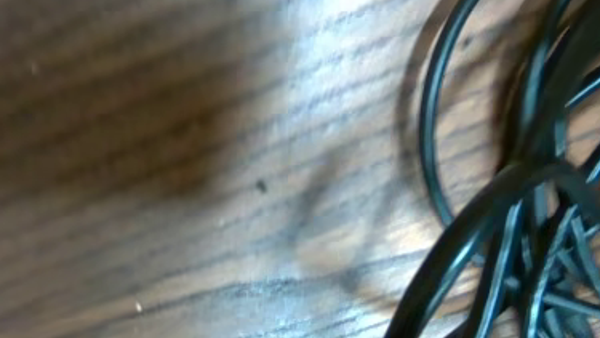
- camera range to pixel [410, 194]: 0.131 meters
- pixel [312, 140] distance from lens: 0.123 meters
- estimated depth of pixel [511, 90]: 0.128 meters
- pixel [508, 15] depth value: 0.123 meters
- pixel [381, 149] camera range: 0.127 meters
- Euclidean pixel [511, 90]–pixel [508, 15]: 0.018 meters
- range pixel [312, 140] to pixel [381, 149]: 0.017 meters
- pixel [519, 39] camera range: 0.125 meters
